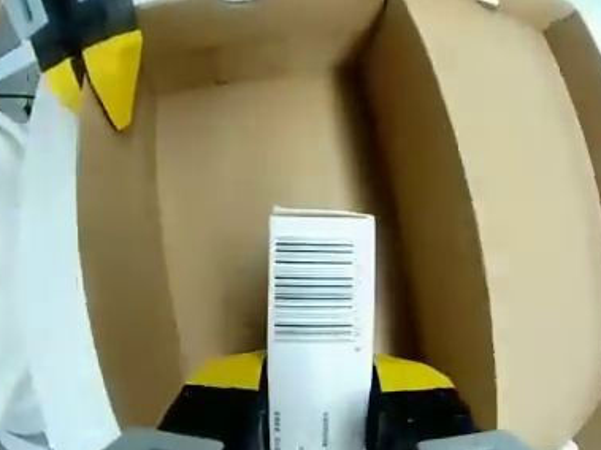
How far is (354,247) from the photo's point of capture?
8.7cm

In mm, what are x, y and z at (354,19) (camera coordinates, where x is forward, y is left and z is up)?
(159, -30, 114)

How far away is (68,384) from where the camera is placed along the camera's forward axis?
0.18 m

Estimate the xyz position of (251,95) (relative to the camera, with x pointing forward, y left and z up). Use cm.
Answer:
(21.0, 3.3, 8.6)

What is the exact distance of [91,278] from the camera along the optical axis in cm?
11.1

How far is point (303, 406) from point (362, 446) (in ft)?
0.07

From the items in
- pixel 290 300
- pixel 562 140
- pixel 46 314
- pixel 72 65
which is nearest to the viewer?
pixel 290 300

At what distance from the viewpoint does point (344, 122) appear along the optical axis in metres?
0.21

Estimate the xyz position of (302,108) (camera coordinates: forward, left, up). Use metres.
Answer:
(0.211, -0.001, 0.077)

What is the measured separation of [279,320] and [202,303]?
125 millimetres

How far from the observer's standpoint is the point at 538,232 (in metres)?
0.13

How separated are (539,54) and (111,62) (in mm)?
261

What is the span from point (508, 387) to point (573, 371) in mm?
77

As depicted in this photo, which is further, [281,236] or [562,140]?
[562,140]

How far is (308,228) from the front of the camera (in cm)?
8.7

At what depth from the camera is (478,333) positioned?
12.3 cm

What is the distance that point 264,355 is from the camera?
10.2 cm

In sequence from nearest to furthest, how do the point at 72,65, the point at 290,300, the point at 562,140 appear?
the point at 290,300 < the point at 72,65 < the point at 562,140

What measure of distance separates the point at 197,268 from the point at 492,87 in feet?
0.64

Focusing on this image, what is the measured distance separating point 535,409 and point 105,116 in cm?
25.6

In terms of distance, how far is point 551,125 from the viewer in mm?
152

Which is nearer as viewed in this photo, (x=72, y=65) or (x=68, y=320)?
(x=72, y=65)
